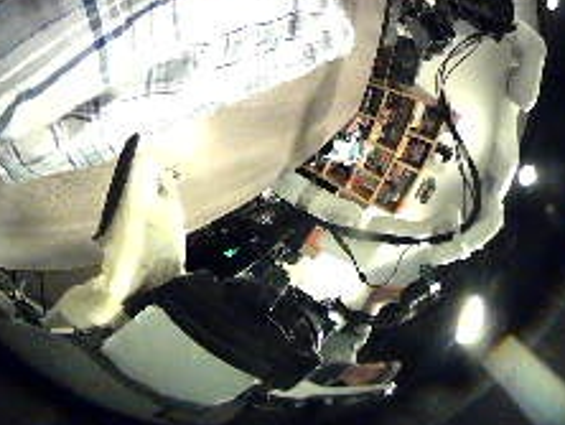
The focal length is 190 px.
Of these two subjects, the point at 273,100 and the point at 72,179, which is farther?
the point at 273,100

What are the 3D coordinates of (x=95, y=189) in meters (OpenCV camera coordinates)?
(-0.183, 0.006, 0.154)

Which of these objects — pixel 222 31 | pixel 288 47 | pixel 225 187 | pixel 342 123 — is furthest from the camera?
pixel 342 123

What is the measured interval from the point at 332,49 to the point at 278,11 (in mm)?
180

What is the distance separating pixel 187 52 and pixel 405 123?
2712 millimetres

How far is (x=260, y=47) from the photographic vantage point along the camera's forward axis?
150 mm

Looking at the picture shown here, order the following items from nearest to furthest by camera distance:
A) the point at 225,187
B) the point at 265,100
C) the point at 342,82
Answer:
1. the point at 265,100
2. the point at 225,187
3. the point at 342,82

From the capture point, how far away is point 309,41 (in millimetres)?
205

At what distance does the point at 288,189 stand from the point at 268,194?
0.10 meters

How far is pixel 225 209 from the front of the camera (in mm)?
395

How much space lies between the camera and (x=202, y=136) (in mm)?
211

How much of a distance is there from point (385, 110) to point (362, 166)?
2.566 feet

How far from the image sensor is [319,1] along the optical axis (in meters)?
0.16

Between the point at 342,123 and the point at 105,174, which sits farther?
the point at 342,123

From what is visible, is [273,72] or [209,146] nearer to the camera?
[273,72]

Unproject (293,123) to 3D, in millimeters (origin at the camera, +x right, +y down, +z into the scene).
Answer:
(28, -177, 382)

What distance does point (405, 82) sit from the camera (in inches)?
70.62

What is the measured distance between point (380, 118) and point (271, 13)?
2439 millimetres

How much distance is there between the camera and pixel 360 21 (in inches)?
14.41

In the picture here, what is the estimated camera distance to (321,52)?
0.25 m

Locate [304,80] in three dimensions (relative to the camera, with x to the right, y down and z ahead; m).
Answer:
(0.052, -0.234, 0.308)

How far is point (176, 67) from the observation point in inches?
4.02

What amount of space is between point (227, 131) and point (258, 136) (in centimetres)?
7.7
